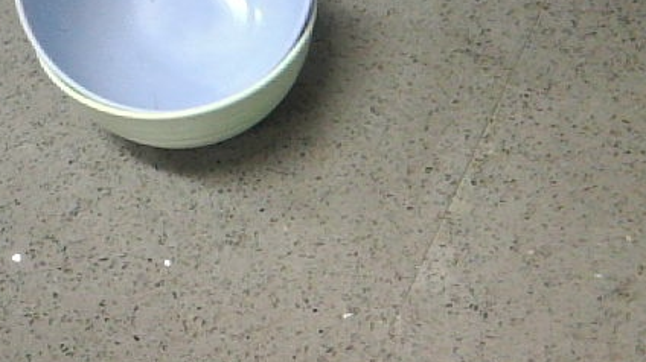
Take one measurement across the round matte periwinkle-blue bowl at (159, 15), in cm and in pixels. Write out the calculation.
Real size ≈ 12.6 cm
Edge pixels: (20, 16), (308, 16)
Apparent size = 308 - 20 = 288 px
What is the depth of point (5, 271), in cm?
35.6
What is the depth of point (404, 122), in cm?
37.8
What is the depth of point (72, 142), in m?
0.389
